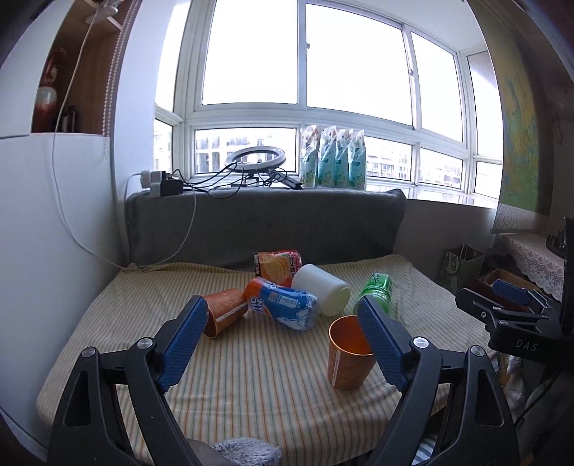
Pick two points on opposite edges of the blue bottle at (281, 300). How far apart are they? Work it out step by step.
Actual size ≈ 5.9 cm
Edge pixels: (275, 320), (286, 287)
Size in pixels = sqrt((286 - 275)^2 + (320 - 287)^2) = 35 px
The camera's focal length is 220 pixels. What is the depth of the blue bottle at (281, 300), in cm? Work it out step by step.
Distance = focal length * actual size / size in pixels = 220 * 5.9 / 35 = 37.1 cm
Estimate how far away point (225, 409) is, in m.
0.200
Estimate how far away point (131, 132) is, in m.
0.546
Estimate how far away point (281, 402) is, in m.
0.219
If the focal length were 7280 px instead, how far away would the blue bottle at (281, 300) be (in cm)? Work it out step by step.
Distance = focal length * actual size / size in pixels = 7280 * 5.9 / 35 = 1227.2 cm
